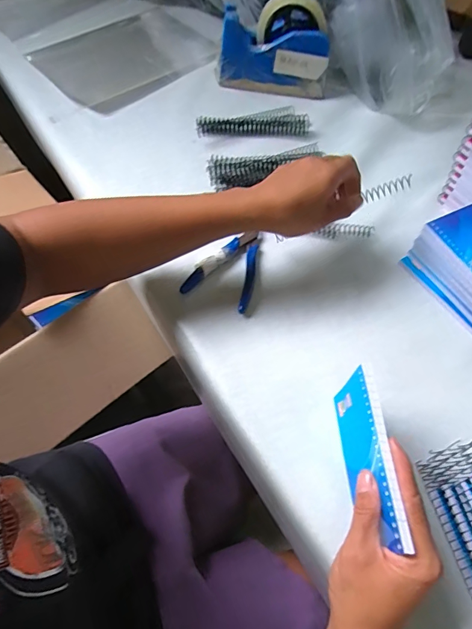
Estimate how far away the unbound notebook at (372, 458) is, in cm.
31.3
